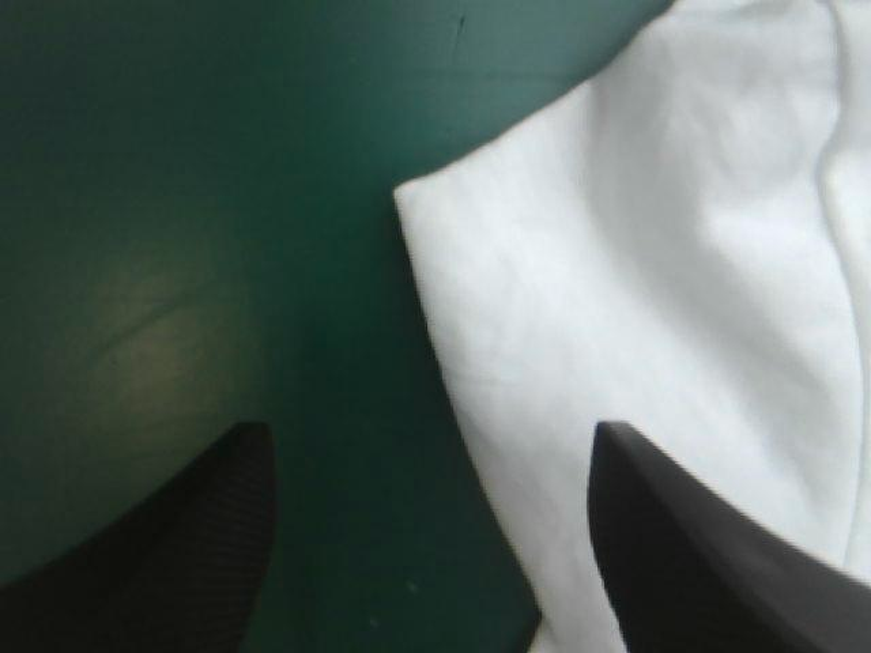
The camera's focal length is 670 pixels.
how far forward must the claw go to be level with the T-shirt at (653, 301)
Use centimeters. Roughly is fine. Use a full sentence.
In the gripper's forward direction, the gap from the tips to the T-shirt at (653, 301) measures 4 cm.
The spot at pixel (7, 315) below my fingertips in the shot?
No.
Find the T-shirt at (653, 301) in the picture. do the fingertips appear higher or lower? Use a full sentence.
The fingertips are lower in the picture.
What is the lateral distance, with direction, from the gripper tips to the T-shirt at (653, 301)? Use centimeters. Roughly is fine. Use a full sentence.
Measured sideways from the fingers, the position of the T-shirt at (653, 301) is 5 cm right.
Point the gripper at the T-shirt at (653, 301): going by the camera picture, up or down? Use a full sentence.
Going by the hand-eye camera, the hand must shift toward the T-shirt at (653, 301) up.
